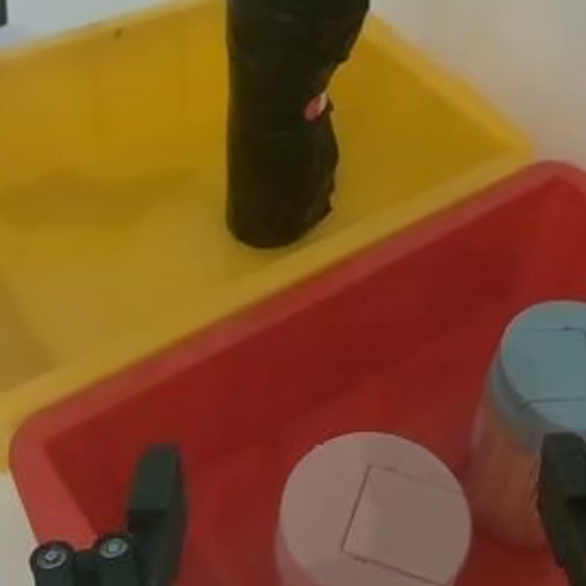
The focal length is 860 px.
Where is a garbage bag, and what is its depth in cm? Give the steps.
Position in the image: (276, 57)
Opposite edges: (229, 48), (353, 51)
Size in the image = √((353 − 229)² + (51 − 48)²) = 124 px
True size ≈ 4.5 cm
Distance from the camera = focal length × true size ÷ size in the image = 860 × 4.5 ÷ 124 = 31.2 cm
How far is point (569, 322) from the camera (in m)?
0.265
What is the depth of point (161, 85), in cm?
40.4
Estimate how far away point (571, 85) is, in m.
0.406
